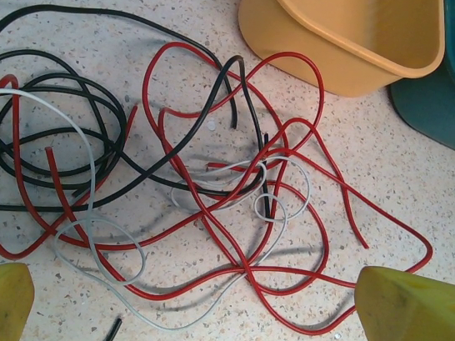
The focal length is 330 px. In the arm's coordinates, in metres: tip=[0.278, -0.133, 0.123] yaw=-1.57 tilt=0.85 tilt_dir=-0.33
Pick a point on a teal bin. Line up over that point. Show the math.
Teal bin: at (424, 101)
Going straight down, the gripper lands at: (135, 277)
Offset right in the picture ≈ 0.239 m
Offset up in the picture ≈ 0.143 m
Picture right, in the arm's axes = (cos(yaw), sin(yaw)) = (cos(-1.57), sin(-1.57)) = (0.001, -1.000)
Picture up, in the arm's axes = (-sin(yaw), cos(yaw)) = (1.000, 0.001)
Move = offset right × picture right + offset up × picture up = 0.239 × (0.001, -1.000) + 0.143 × (1.000, 0.001) = (0.143, -0.239) m
Goal = tip + move = (0.278, -0.133) + (0.143, -0.239) = (0.421, -0.372) m
Length of the move = √(0.143² + (-0.239)²) = 0.279 m
Lined up already (within 0.02 m)? 0.279 ≥ 0.02, so no
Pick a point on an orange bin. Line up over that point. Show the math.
Orange bin: at (367, 22)
Going straight down, the gripper lands at: (135, 277)
Offset right in the picture ≈ 0.222 m
Offset up in the picture ≈ 0.243 m
Picture right, in the arm's axes = (cos(yaw), sin(yaw)) = (cos(-1.57), sin(-1.57)) = (0.001, -1.000)
Picture up, in the arm's axes = (-sin(yaw), cos(yaw)) = (1.000, 0.001)
Move = offset right × picture right + offset up × picture up = 0.222 × (0.001, -1.000) + 0.243 × (1.000, 0.001) = (0.243, -0.222) m
Goal = tip + move = (0.278, -0.133) + (0.243, -0.222) = (0.521, -0.355) m
Length of the move = √(0.243² + (-0.222)²) = 0.329 m
Lined up already (within 0.02 m)? 0.329 ≥ 0.02, so no
